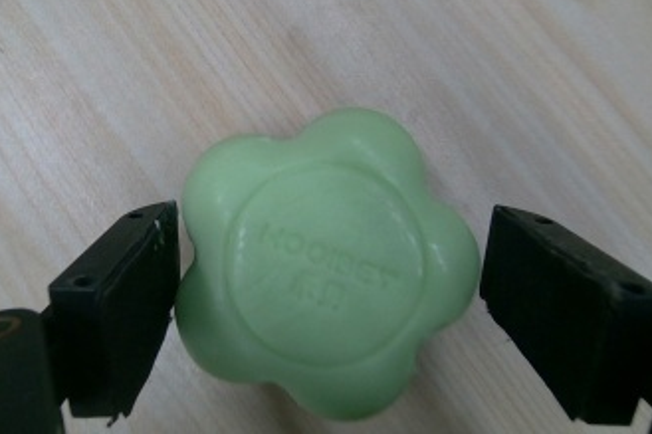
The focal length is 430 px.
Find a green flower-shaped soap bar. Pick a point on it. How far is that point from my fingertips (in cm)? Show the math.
Where the fingertips would meet: pixel (322, 221), depth ≈ 11.2 cm
Green flower-shaped soap bar: pixel (331, 276), depth ≈ 8.3 cm
Forward = object depth - fingertip depth = 8.3 - 11.2 = -2.9 cm
Right of the fingertips ≈ -0.1 cm
Down from the fingertips ≈ 0.9 cm
Distance = √(forward² + right² + down²) = √((-2.9)² + (-0.1)² + 0.9²) = 3.0 cm
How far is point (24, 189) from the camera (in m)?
0.116
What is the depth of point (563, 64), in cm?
12.0
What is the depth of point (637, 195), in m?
0.120
